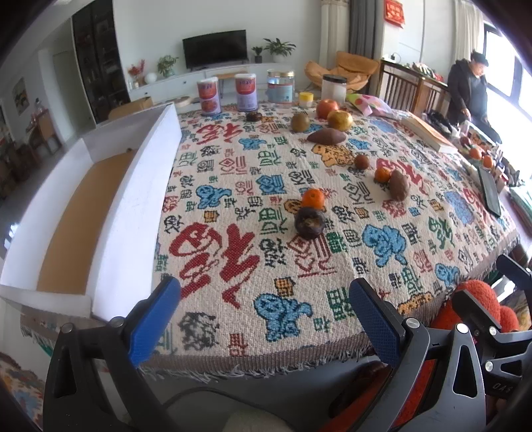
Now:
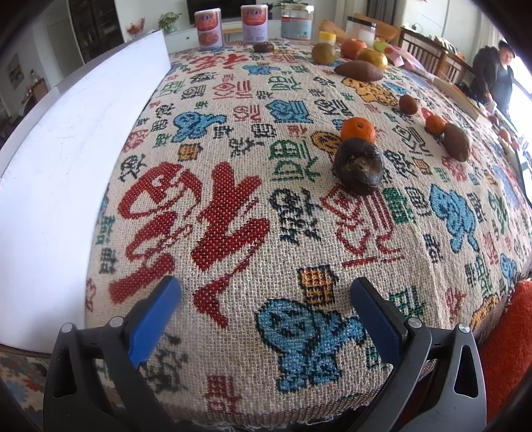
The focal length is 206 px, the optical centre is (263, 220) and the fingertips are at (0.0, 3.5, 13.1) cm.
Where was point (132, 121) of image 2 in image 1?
[164, 188]
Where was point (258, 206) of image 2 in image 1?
[253, 248]
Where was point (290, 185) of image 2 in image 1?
[270, 236]
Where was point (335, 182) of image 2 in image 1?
[296, 233]
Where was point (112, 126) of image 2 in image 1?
[155, 194]
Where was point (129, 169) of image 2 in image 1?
[171, 225]
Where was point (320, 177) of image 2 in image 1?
[287, 230]
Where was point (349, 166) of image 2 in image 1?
[302, 224]
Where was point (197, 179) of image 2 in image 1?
[218, 234]
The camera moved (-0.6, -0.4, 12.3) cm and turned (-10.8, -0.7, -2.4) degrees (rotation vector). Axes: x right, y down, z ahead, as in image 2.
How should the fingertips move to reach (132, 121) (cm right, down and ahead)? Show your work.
Match in image 1: (164, 188)
Lens distortion: too large to triangulate
Depth by eye ≈ 19.3 cm
Right of the camera ≈ -16.0 cm
Down from the camera ≈ -12.1 cm
Offset = (right, down, depth) − fingertips = (-16.0, -12.1, 19.3) − (0.0, 3.5, 13.1) = (-16.0, -15.6, 6.2) cm
Is that point where the fingertips would close? no
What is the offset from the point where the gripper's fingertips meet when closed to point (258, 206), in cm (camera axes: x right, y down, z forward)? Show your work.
Match in image 1: (253, 248)
Lens distortion: small
Without the rotation = (253, 248) rotated by (10.8, 0.7, 2.4) degrees = (255, 209)
Shift in x = 255 − 258 = -3 px, too small to triangulate
Depth by eye ≈ 13.6 cm
Right of the camera = (x − centre x) × depth / focal length = (258 − 263) × 13.6 / 206 = -0.3 cm
Down from the camera = (y − centre y) × depth / focal length = (206 − 220) × 13.6 / 206 = -0.9 cm
Offset = (right, down, depth) − fingertips = (-0.3, -0.9, 13.6) − (0.0, 3.5, 13.1) = (-0.3, -4.4, 0.5) cm
Is that point where the fingertips would close? no
